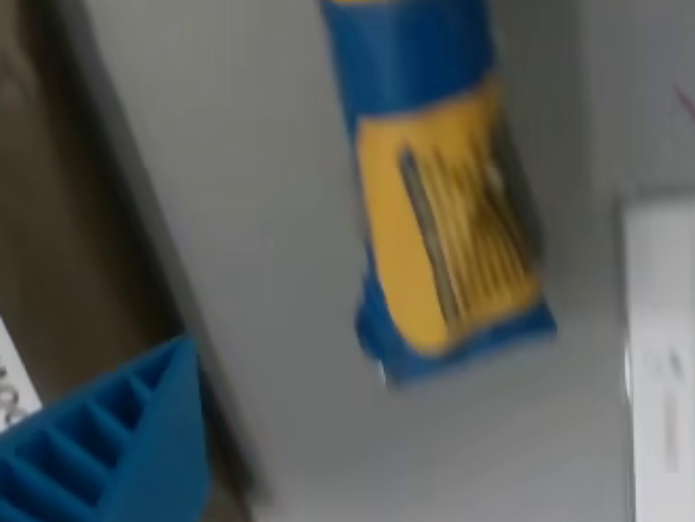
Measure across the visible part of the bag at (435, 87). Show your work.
Real size ≈ 2.9 cm
Edge pixels: (342, 104), (495, 77)
Size in pixels = √((495 − 342)² + (104 − 77)²) = 155 px
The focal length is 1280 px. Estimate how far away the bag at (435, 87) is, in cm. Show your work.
Depth = focal length × real size ÷ size in pixels = 1280 × 2.9 ÷ 155 = 23.9 cm
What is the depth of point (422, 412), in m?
0.300
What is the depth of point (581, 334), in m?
0.290
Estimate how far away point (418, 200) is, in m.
0.244
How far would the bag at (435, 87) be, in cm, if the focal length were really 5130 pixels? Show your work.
Depth = focal length × real size ÷ size in pixels = 5130 × 2.9 ÷ 155 = 96.0 cm
